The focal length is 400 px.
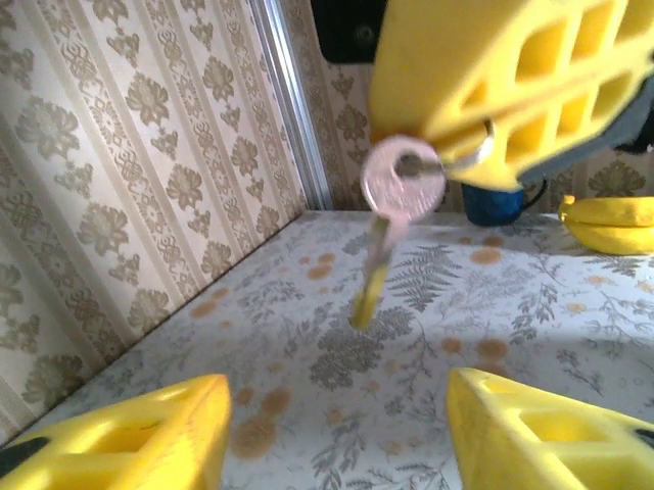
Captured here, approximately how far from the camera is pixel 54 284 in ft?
1.58

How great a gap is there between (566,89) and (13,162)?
546 mm

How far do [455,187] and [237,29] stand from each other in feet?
1.56

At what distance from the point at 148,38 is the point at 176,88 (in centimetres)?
7.3

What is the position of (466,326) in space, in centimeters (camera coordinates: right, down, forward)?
(14.7, 8.7, 42.8)

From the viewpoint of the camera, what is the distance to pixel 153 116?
1.891ft

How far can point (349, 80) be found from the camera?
0.72m

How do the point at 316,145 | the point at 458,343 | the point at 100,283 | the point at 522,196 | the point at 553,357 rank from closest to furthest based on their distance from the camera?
the point at 553,357 < the point at 458,343 < the point at 100,283 < the point at 522,196 < the point at 316,145

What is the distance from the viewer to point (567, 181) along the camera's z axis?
60.8cm

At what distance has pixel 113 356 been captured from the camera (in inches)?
21.37

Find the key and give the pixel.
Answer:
[401,180]

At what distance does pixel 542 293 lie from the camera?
0.44m

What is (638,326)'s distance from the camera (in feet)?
1.22

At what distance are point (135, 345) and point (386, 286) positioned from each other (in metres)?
0.36

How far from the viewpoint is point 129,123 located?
21.54 inches

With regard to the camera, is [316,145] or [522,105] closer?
[522,105]

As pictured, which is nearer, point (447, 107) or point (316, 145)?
point (447, 107)

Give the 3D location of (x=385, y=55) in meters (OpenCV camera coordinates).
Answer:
(0.011, -0.038, 0.079)
